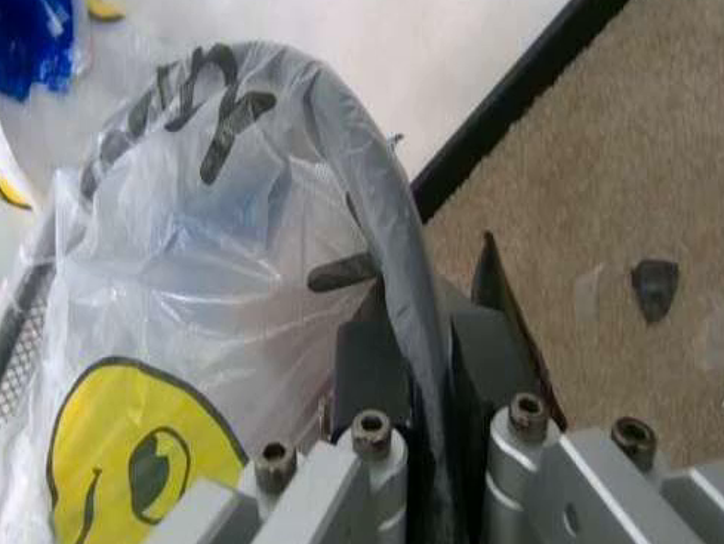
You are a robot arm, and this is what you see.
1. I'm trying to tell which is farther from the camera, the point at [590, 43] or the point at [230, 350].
The point at [590, 43].
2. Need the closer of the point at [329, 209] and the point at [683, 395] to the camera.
The point at [329, 209].
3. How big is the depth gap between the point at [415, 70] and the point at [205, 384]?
13.1 inches.
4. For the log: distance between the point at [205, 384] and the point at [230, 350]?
0.4 inches.
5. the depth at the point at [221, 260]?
5.8 inches.
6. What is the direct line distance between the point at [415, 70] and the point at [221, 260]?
14.6 inches.
